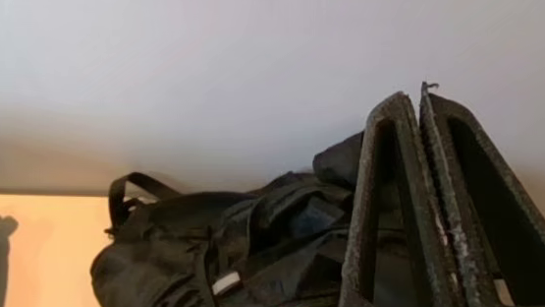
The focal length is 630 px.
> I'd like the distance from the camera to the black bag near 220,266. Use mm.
738 mm
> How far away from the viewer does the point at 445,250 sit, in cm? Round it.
9 cm
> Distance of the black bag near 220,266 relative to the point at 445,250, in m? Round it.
0.66 m
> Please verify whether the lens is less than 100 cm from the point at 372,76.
yes
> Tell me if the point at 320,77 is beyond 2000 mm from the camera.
no
